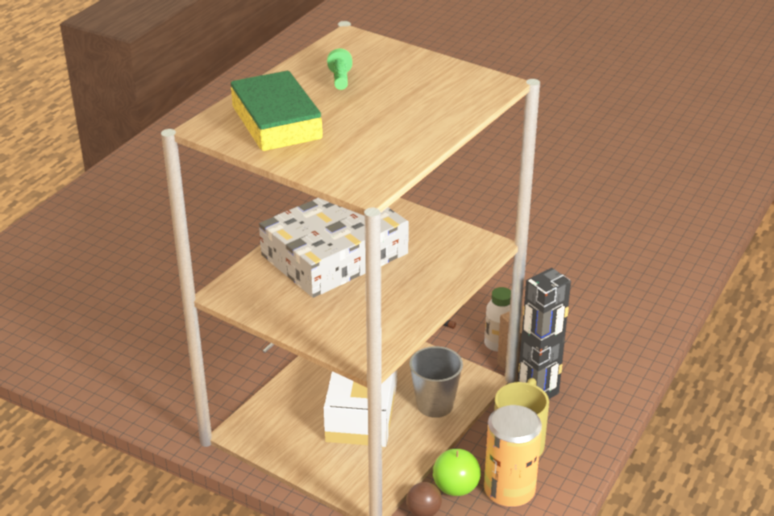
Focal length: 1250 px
[INFO] the ball at pixel 423,499 depth from viewpoint (feet): 5.1
[INFO] the cup at pixel 435,380 observed depth (feet): 5.5
[INFO] the can at pixel 512,455 depth value (feet): 5.0
[INFO] the box at pixel 326,243 distance from viewpoint (feet): 5.1
[INFO] distance camera to the spot at 488,135 (feet): 7.7
[INFO] camera-to-spot at 272,397 distance (feet): 5.7
